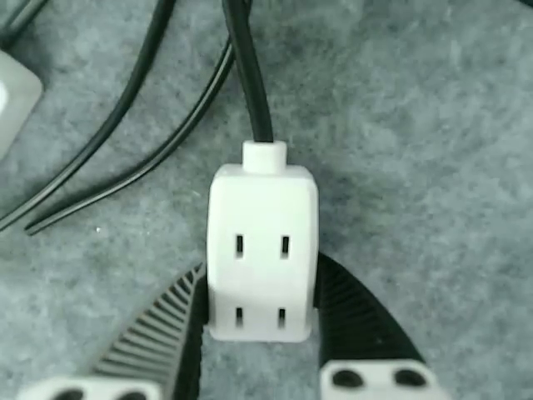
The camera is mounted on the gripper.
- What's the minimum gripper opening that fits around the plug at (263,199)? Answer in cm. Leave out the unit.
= 2.9
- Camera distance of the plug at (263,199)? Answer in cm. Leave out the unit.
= 9.6
